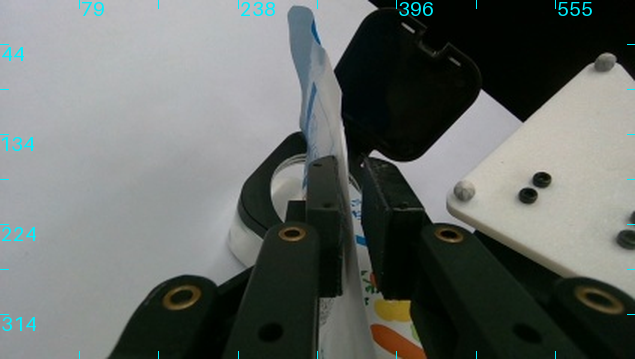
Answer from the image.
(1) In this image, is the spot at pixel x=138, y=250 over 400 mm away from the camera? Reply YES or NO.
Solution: NO.
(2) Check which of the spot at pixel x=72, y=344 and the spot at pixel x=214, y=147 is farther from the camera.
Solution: The spot at pixel x=214, y=147.
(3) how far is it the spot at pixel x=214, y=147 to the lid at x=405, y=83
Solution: 166 mm.
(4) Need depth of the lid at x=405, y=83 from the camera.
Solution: 179 mm.
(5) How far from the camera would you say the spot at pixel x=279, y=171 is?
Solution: 189 mm.
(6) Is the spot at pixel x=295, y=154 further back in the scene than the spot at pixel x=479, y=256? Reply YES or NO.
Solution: YES.
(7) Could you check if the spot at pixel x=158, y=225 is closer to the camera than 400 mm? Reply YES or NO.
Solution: YES.
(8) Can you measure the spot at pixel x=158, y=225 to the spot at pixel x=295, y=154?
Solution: 114 mm.
